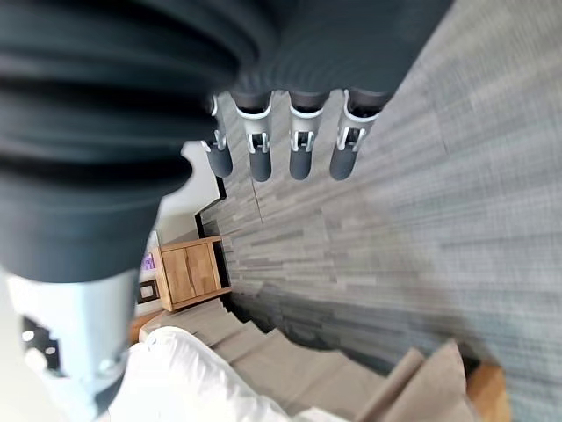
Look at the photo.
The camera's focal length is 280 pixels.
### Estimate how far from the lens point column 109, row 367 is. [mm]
Roughly 111 millimeters.

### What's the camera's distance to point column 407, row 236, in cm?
69.1 centimeters or so.

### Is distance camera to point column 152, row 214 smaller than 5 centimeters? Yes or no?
no

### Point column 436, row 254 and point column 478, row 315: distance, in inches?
Straight line: 5.7 inches.

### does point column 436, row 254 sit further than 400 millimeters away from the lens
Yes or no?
yes

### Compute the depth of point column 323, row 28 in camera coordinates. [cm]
6.4 centimeters, roughly.

